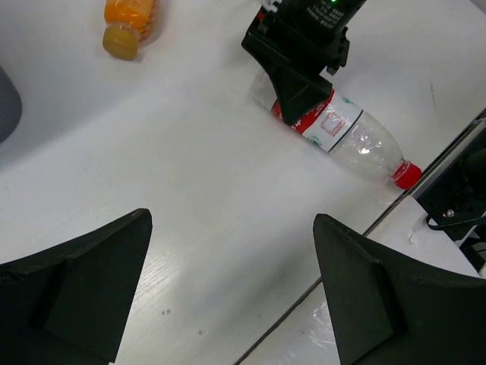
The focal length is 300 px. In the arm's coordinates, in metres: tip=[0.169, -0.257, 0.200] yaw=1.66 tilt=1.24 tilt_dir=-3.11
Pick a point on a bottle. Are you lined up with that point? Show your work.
Bottle: pixel (129, 18)
Where the gripper would land, going straight down: (206, 260)
Gap right in the image ≈ -0.109 m
Gap up in the image ≈ 0.271 m
Image right, in the arm's axes = (cos(yaw), sin(yaw)) = (cos(1.66), sin(1.66)) = (-0.089, 0.996)
Image up, in the arm's axes = (-sin(yaw), cos(yaw)) = (-0.996, -0.089)
Move = gap right * image right + gap up * image up = -0.109 * (-0.089, 0.996) + 0.271 * (-0.996, -0.089) = (-0.260, -0.133) m
New position = tip + move = (0.169, -0.257) + (-0.260, -0.133) = (-0.091, -0.390) m
Length of the move = sqrt((-0.260)^2 + (-0.133)^2) = 0.292 m
Lined up (within 0.02 m)? 0.292 >= 0.02, so no
